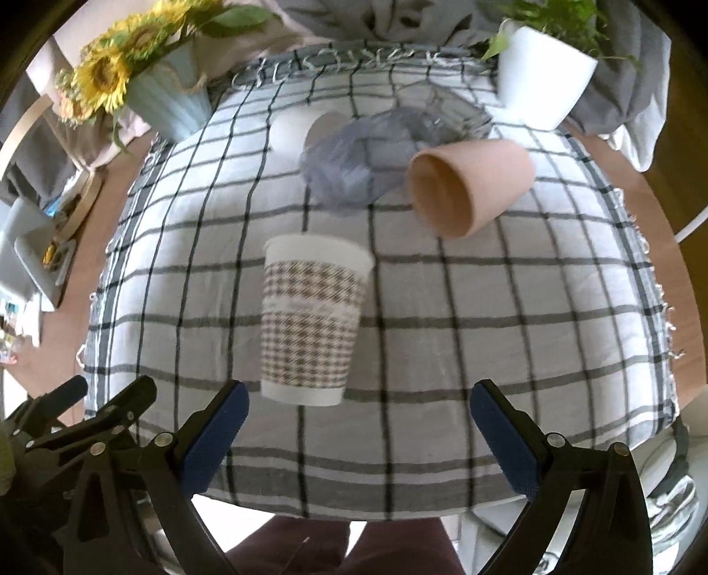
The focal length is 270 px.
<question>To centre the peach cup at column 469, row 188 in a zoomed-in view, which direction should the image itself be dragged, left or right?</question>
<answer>Left.</answer>
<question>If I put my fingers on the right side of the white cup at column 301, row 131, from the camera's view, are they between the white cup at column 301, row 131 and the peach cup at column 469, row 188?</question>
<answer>Yes.</answer>
